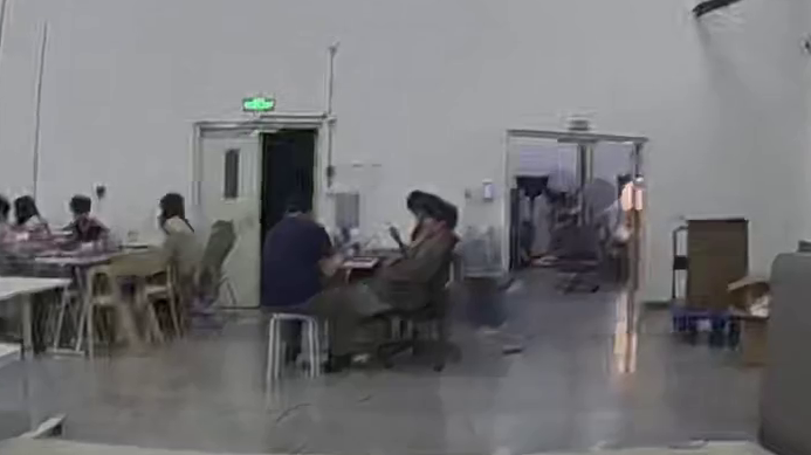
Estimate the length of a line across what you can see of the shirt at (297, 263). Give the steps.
Physical size ≈ 60.1 cm
Edge pixels: (297, 214), (297, 309)
Size in pixels = 309 - 214 = 95 px
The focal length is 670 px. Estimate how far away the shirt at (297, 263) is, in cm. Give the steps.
Depth = focal length · physical size / size in pixels = 670 · 60.1 / 95 = 423.9 cm
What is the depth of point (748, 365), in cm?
489.3
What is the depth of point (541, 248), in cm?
793.4
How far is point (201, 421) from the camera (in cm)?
333.0
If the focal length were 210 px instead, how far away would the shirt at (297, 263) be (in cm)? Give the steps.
Depth = focal length · physical size / size in pixels = 210 · 60.1 / 95 = 132.9 cm
